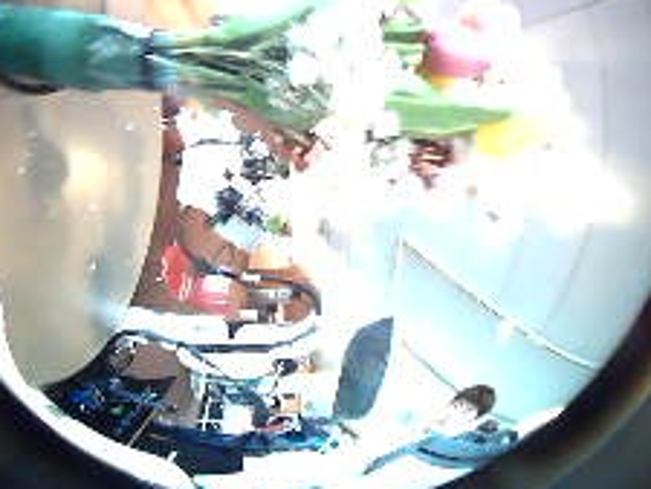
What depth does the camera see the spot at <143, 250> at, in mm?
around 547 millimeters
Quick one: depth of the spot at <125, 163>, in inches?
around 15.7 inches
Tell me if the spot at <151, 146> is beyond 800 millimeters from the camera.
no
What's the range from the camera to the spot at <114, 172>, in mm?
around 362 millimeters
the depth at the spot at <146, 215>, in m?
around 0.543 meters
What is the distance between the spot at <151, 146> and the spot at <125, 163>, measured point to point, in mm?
around 153 millimeters
